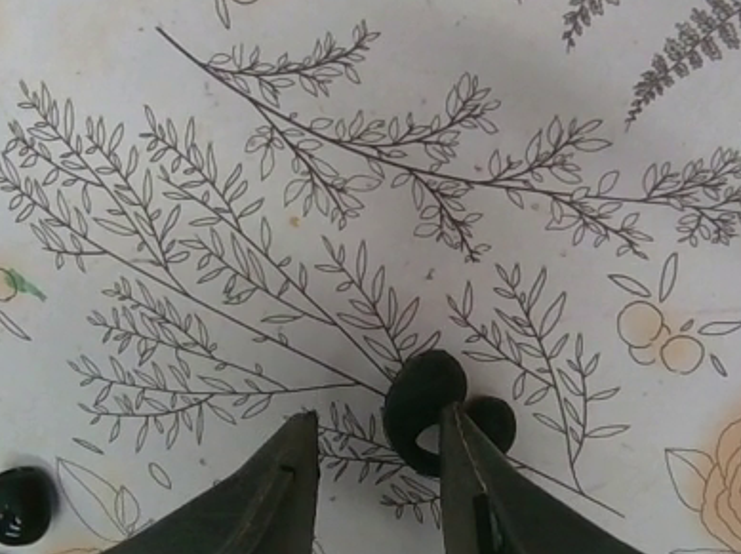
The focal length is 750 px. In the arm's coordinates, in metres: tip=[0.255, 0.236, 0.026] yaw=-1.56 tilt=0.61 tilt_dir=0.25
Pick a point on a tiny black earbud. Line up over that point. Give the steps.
Tiny black earbud: at (14, 507)
Going straight down, the gripper lands at: (387, 410)
Error right in the image ≈ -0.088 m
Error up in the image ≈ -0.029 m
Image right, in the arm's axes = (cos(yaw), sin(yaw)) = (cos(-1.56), sin(-1.56)) = (0.011, -1.000)
Image up, in the arm's axes = (-sin(yaw), cos(yaw)) = (1.000, 0.011)
Move = error right × image right + error up × image up = -0.088 × (0.011, -1.000) + (-0.029) × (1.000, 0.011) = (-0.030, 0.088) m
New position = tip + move = (0.255, 0.236) + (-0.030, 0.088) = (0.225, 0.324) m
Length of the move = √((-0.030)² + 0.088²) = 0.093 m
Lined up before the move (within 0.02 m)? 0.093 ≥ 0.02, so no
